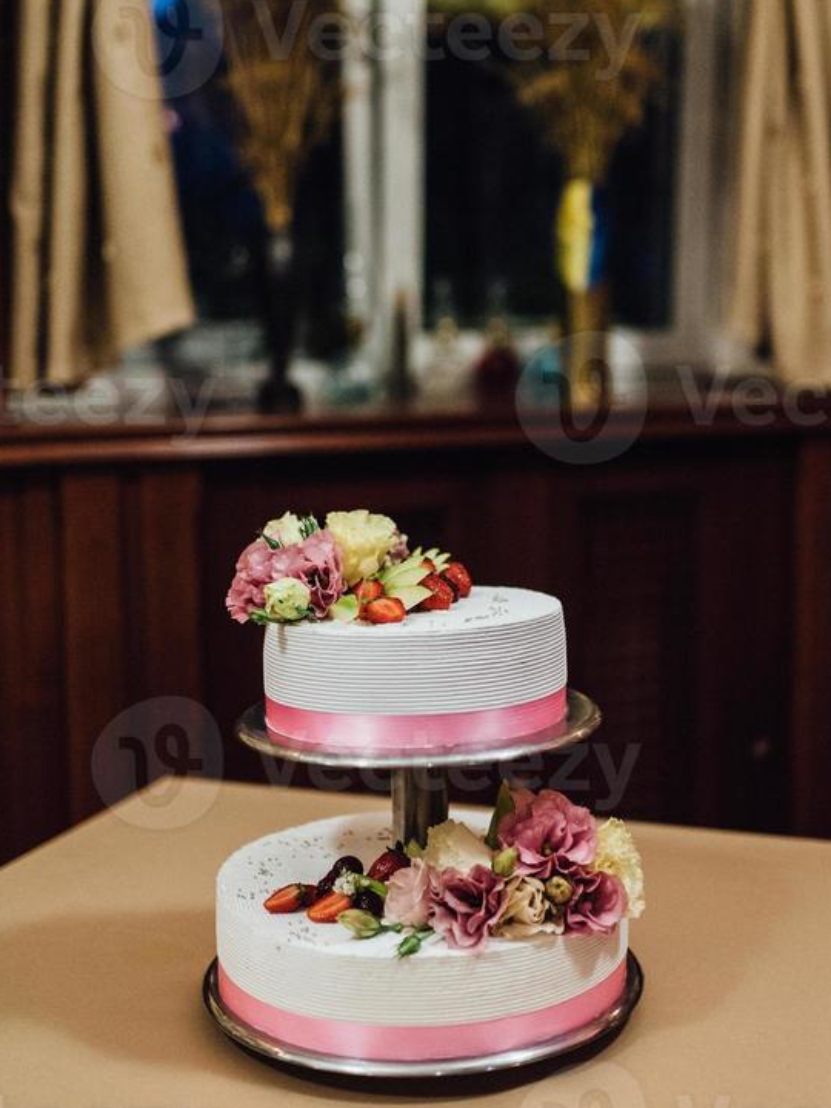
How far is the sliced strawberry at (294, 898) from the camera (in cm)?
105.3
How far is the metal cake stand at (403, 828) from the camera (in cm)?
100.1
